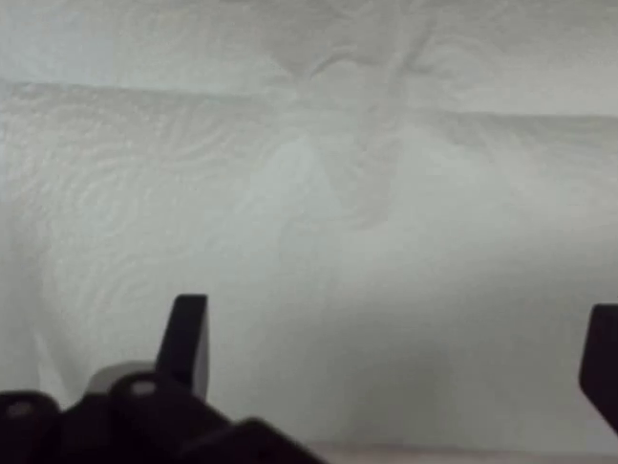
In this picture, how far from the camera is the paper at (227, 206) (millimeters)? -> 249 millimeters.
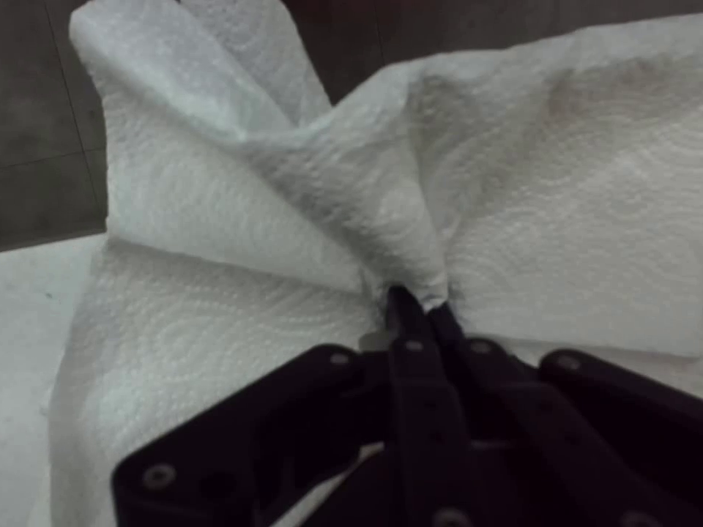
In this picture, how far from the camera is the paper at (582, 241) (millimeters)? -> 157 millimeters.
